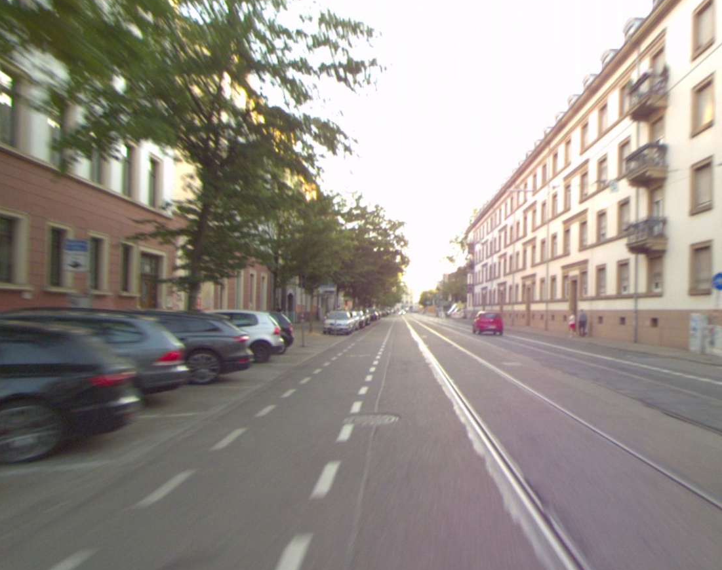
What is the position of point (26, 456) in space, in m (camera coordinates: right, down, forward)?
(-3.18, 1.72, 6.71)

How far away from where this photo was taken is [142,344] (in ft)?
32.8

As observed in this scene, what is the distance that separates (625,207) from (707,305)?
1068cm

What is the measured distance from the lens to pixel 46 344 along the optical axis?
7.26 m

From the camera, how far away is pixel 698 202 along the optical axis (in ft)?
71.1

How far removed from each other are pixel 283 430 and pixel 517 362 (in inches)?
413

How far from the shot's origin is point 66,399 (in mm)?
6869

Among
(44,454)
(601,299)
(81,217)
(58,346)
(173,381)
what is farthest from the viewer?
(601,299)

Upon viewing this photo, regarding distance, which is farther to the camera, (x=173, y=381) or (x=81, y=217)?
(x=81, y=217)

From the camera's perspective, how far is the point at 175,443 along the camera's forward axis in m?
8.31

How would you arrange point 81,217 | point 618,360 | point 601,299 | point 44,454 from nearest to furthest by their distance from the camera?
point 44,454
point 618,360
point 81,217
point 601,299

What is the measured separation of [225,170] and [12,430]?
9946 mm

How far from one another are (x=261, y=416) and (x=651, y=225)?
68.9 ft

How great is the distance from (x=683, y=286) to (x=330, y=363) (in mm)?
14718

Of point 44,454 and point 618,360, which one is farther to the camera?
point 618,360

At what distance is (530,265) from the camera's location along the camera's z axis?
171 ft

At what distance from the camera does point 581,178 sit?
122ft

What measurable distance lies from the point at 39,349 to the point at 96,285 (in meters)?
15.3

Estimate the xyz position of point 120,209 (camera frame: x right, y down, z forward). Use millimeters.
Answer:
(-7787, -2514, 22870)

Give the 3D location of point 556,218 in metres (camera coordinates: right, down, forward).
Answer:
(15.14, -5.09, 43.44)

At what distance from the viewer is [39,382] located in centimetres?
690

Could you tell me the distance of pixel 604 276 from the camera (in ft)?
108

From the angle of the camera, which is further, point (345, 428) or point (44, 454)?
point (345, 428)
